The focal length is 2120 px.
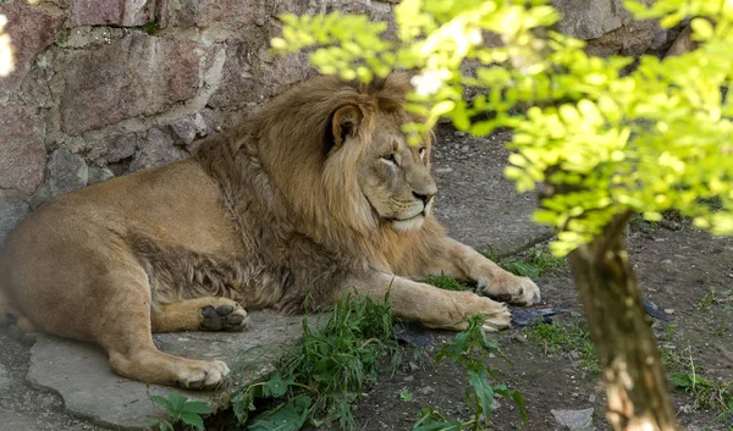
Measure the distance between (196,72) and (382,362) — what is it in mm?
2351

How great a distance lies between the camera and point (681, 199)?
4086mm

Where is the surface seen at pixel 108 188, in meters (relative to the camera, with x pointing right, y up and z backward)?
(-1.15, 0.12, -9.45)

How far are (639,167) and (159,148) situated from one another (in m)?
6.73

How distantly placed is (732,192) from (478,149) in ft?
31.2

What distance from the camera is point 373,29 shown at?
416cm

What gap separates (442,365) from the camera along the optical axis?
873cm

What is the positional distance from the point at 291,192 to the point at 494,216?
8.13 ft

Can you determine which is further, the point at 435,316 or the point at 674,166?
the point at 435,316

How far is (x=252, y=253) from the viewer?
9547mm

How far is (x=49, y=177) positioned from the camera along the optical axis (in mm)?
9578

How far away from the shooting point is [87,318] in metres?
8.43

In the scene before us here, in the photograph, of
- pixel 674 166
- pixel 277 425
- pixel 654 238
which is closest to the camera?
pixel 674 166

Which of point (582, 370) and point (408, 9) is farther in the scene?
point (582, 370)

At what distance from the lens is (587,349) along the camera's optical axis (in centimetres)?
890

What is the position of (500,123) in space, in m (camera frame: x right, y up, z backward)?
(0.26, 0.18, -4.10)

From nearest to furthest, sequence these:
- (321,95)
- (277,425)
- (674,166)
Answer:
(674,166) → (277,425) → (321,95)

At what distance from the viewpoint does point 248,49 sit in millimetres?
10945

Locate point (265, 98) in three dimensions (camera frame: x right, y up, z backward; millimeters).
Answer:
(-534, 622, -11258)

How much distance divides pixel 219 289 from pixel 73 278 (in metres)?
1.02

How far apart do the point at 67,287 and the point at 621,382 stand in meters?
4.14

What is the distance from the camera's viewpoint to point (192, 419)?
24.5 feet

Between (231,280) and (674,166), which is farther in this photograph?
(231,280)
